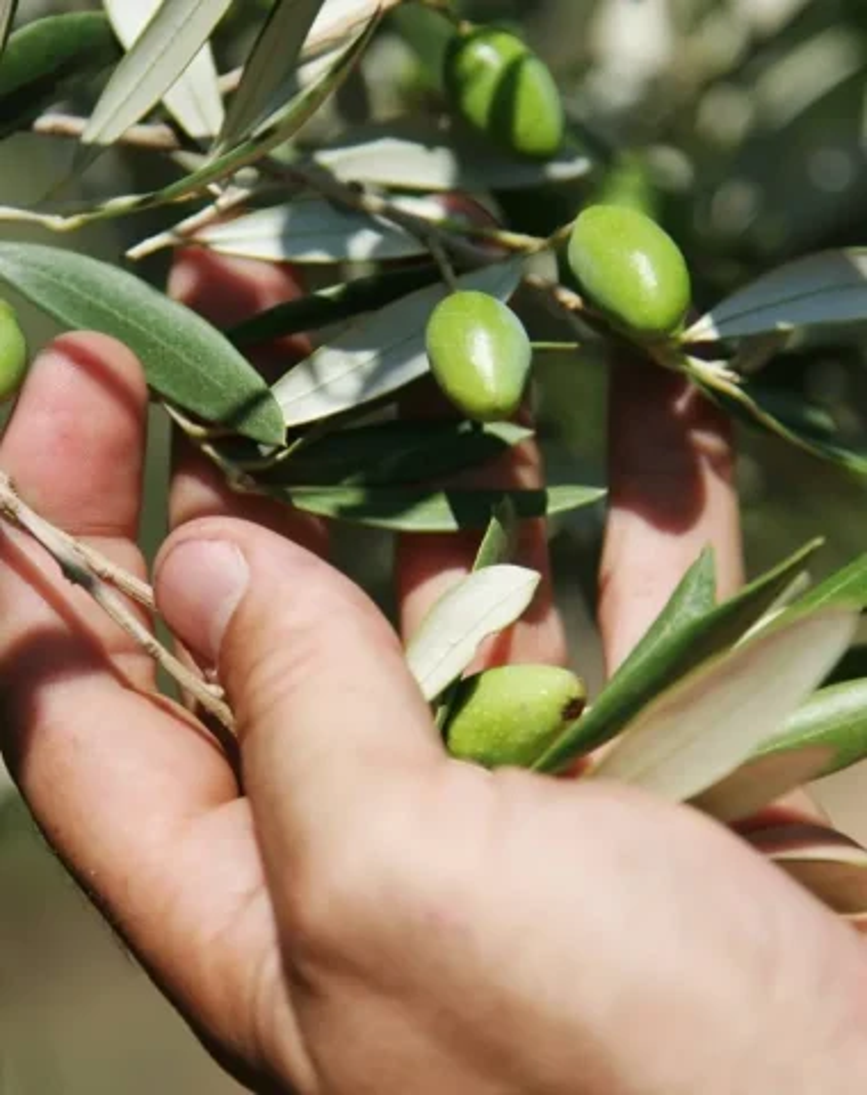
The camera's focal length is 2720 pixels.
### Distance between the small unripe olive at column 512, row 715 and the green olive at column 480, row 354 please
Answer in centimetres. A rough figure will do.
Roughly 6 centimeters.

### The small unripe olive at column 512, row 715 — how long is it (centimetres)? A rough figure will do.
close to 2 centimeters

### Does the width of the small unripe olive at column 512, row 715 exceed 3.1 centimeters? Yes or no?
no

